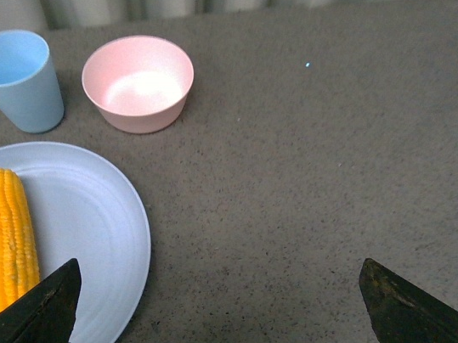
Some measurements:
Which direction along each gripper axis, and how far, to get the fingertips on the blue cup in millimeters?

left by 192 mm, up by 10 mm, forward by 291 mm

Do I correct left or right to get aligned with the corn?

left

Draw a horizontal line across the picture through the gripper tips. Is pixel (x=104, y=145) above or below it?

above

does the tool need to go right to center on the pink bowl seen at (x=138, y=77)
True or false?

false

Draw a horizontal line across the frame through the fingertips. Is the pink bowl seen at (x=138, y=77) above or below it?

above

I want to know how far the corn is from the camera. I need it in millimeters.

about 256 mm

